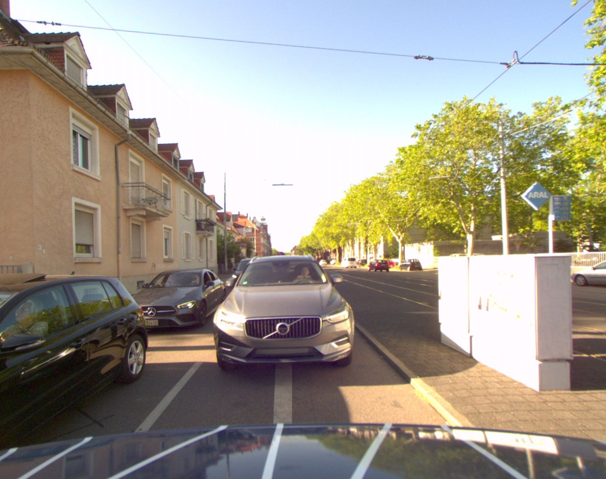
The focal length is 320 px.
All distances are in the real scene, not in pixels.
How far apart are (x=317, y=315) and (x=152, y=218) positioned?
49.2 feet

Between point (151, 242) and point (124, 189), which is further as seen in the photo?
point (151, 242)

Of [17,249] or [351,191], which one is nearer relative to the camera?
[17,249]

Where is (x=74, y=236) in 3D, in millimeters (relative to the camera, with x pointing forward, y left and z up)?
(10896, 8192, 100)

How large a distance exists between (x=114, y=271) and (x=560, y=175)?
30749 mm

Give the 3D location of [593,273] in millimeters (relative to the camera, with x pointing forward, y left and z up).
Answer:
(16676, -14155, -1740)

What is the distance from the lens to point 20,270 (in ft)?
27.5

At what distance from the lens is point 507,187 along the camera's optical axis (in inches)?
1158

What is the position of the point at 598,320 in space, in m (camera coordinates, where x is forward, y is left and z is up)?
(7.67, -6.68, -1.87)

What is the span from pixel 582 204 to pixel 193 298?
179 ft

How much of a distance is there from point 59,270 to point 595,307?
1619 cm

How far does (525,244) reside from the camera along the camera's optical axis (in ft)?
144

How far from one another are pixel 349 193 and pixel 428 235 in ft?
69.6

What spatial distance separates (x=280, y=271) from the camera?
5.64 meters

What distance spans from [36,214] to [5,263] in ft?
5.37

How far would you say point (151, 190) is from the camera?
14.7m

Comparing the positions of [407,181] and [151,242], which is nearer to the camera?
[151,242]

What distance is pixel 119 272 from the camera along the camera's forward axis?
13306 millimetres

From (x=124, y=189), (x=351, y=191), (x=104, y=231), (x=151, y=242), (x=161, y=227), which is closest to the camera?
(x=104, y=231)

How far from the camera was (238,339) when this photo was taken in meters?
3.74

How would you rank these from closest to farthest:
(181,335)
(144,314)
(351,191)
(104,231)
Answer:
(144,314), (181,335), (104,231), (351,191)

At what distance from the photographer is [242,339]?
12.2ft

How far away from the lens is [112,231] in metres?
13.2
